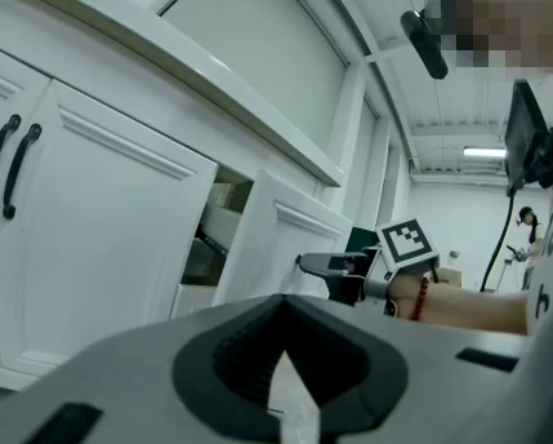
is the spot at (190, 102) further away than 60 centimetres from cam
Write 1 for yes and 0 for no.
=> 0
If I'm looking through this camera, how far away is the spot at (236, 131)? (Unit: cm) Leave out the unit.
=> 34.4
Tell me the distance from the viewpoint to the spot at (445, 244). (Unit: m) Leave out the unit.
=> 3.097
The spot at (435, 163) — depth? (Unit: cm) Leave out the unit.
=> 323.5
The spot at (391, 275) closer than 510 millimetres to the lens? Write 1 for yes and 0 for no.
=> 1
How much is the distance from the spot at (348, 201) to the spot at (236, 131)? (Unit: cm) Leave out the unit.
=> 194.9
